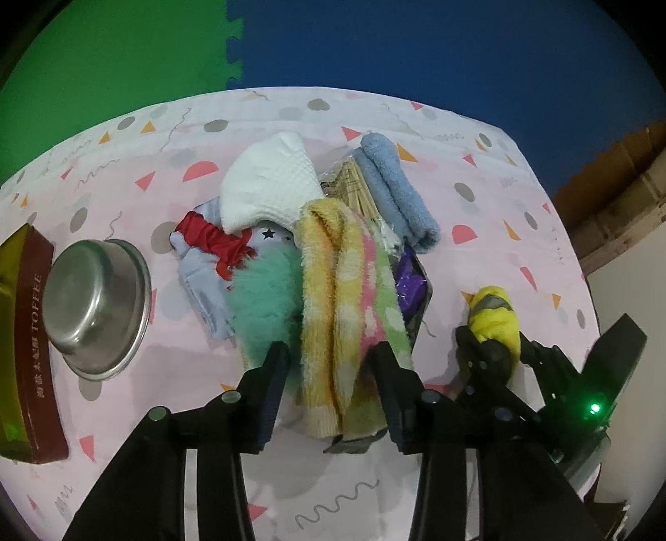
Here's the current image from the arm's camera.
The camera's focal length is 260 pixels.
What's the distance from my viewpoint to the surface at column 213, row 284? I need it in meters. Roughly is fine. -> About 0.16 m.
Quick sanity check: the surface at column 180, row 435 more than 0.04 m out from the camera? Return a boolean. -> True
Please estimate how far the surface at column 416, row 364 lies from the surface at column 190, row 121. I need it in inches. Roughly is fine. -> I get 15 in.
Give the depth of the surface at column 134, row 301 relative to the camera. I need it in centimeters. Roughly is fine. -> Roughly 15 cm.
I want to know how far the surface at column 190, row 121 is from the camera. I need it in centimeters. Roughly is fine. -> 25 cm, roughly.
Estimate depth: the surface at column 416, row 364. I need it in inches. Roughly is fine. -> Looks like 7 in.
